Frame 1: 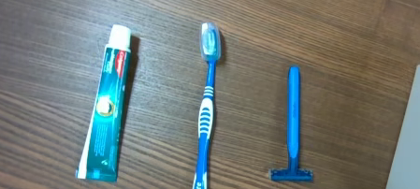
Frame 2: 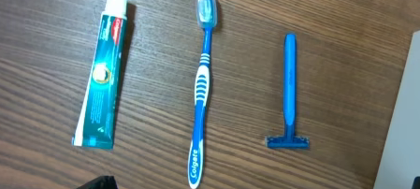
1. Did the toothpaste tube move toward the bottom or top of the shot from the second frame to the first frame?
bottom
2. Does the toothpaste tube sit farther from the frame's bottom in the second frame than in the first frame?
yes
